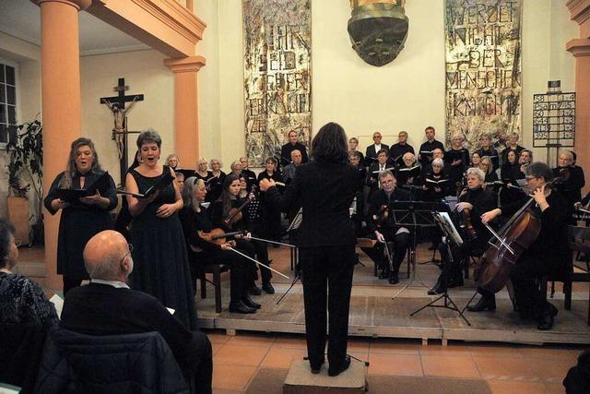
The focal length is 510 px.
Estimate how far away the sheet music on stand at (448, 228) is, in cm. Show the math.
Opposite edges: (439, 211), (458, 246)
Real span ≈ 33.8 cm
Span in the image = √((458 - 439)² + (246 - 211)²) = 40 px
Distance from the camera = focal length · real span / span in the image = 510 · 33.8 / 40 = 430.9 cm
